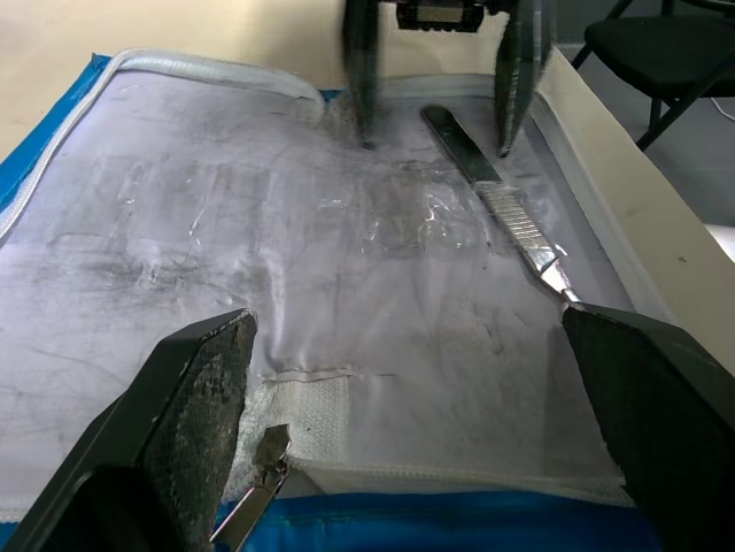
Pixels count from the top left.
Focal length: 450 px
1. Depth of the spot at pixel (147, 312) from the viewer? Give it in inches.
About 4.4 in
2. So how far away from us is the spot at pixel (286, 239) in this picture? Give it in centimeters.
About 12.9 cm
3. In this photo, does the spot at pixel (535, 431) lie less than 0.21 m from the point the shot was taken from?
Yes
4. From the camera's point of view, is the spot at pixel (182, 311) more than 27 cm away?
No
